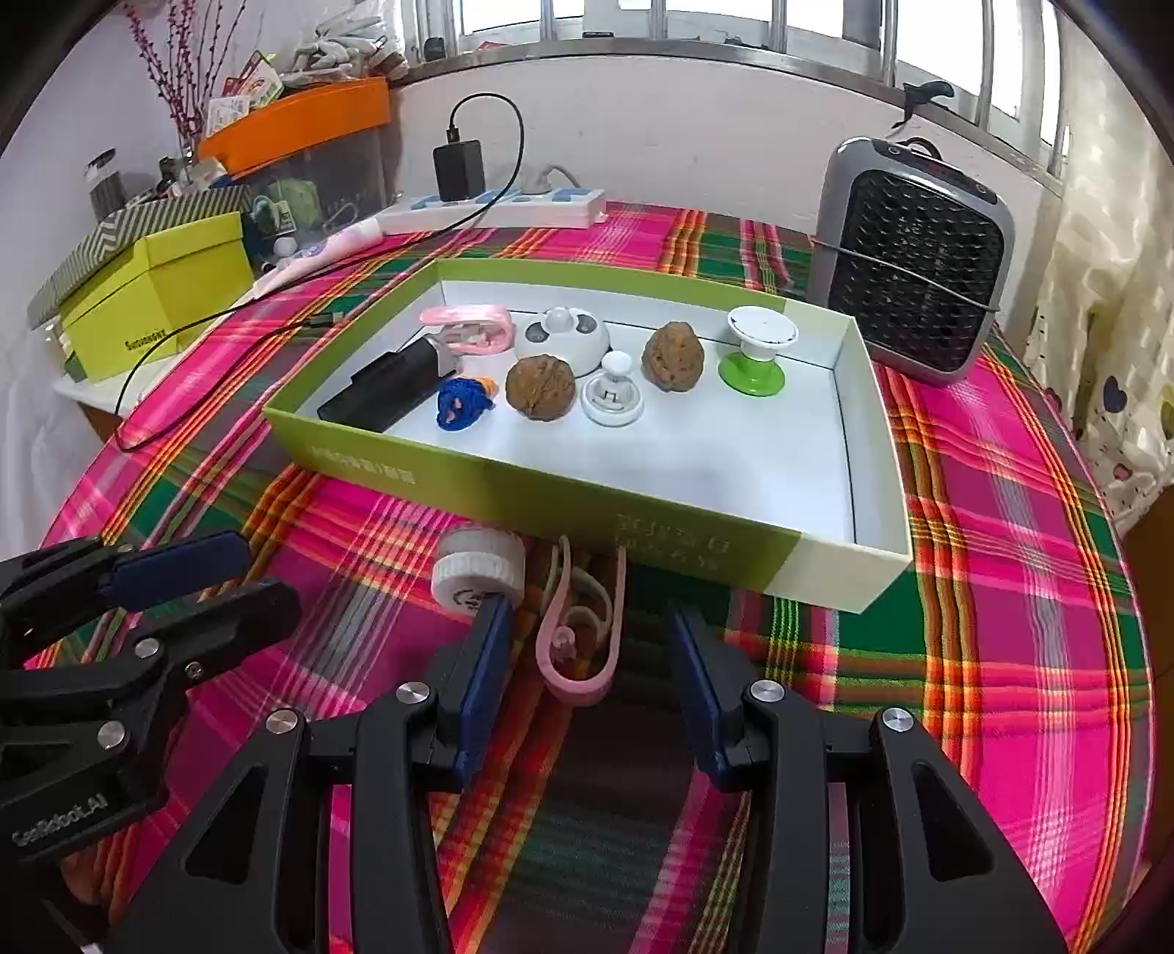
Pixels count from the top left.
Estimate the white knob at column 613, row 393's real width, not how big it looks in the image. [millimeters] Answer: 23 millimeters
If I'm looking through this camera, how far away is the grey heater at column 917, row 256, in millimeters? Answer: 162 millimeters
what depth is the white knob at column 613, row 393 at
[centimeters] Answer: 17.3 centimeters
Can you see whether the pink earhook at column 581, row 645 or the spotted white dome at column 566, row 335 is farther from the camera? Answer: the spotted white dome
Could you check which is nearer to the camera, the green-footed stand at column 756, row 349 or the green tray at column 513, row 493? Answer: the green tray
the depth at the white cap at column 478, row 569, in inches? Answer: 4.6 inches
